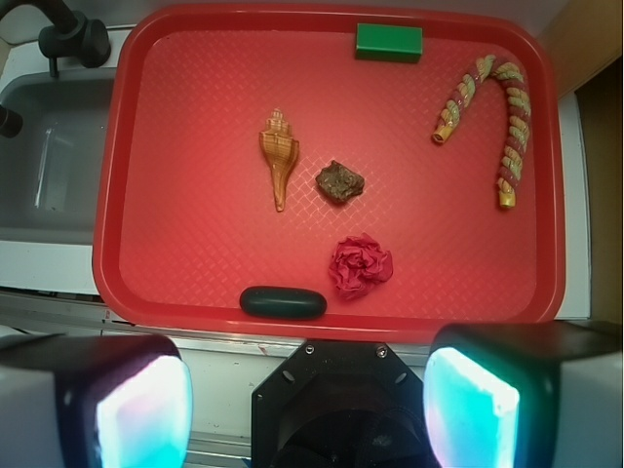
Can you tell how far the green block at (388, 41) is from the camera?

approx. 29.1 centimetres

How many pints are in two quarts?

There are four pints in two quarts.

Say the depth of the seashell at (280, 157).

approx. 27.4 centimetres

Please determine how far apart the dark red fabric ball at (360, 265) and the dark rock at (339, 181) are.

approx. 7.3 centimetres

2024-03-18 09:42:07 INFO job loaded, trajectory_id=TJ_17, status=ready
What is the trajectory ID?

It's TJ_17.

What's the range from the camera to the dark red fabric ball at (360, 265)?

approx. 25.0 centimetres

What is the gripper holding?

The gripper isn't holding anything.

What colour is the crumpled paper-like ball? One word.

Pink

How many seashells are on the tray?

There is one seashell on the tray.

